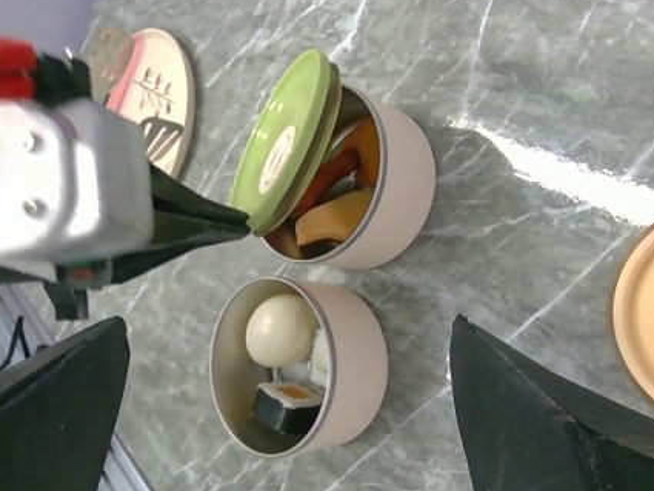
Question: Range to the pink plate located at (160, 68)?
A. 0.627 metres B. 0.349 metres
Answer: A

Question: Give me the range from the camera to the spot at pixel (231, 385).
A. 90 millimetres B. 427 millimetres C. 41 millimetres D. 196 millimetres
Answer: B

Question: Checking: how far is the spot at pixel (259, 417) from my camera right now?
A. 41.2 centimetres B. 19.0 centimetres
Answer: A

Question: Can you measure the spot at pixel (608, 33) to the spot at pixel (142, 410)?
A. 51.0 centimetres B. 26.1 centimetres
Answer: A

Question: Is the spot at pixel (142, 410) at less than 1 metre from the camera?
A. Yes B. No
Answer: A

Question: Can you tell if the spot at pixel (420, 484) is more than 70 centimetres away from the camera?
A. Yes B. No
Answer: B

